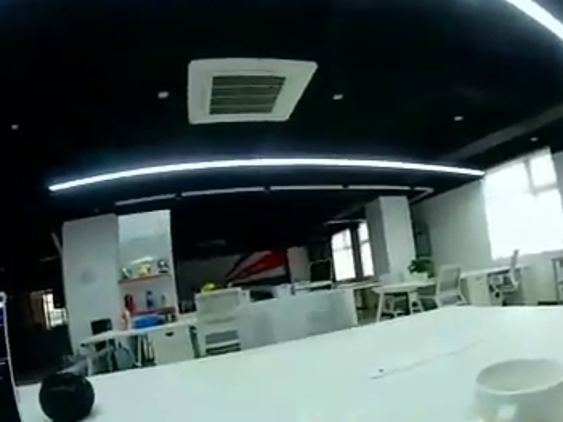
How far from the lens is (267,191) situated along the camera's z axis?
18.728 ft

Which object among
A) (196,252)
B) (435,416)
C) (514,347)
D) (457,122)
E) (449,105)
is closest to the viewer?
(435,416)

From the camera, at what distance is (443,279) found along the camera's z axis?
3638 millimetres

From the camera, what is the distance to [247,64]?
2.26 m

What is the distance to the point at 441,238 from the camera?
610.2 centimetres

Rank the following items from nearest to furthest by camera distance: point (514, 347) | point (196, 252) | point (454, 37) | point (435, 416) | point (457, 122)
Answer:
point (435, 416) < point (514, 347) < point (454, 37) < point (457, 122) < point (196, 252)

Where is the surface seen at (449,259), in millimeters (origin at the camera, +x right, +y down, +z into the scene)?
(3222, 884, 5895)

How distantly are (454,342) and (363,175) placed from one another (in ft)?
15.93

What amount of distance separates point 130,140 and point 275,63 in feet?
5.79

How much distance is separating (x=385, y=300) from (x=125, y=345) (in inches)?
152.35

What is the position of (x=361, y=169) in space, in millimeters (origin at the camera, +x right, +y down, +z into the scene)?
(1204, -653, 5119)

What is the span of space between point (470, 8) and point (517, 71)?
42.60 inches

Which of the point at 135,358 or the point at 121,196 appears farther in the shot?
the point at 121,196

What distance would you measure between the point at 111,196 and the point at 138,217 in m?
1.12

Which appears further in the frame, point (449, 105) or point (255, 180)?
point (255, 180)

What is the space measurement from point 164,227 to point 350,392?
3962 mm

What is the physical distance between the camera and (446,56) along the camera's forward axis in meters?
2.40

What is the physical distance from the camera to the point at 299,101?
308.9 cm

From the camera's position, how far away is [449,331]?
2.581ft

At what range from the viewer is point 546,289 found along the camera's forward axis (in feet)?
12.25

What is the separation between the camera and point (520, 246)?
14.519 ft

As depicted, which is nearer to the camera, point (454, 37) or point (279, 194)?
point (454, 37)

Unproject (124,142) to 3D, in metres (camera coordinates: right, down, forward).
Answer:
(-1.661, -0.755, 3.187)
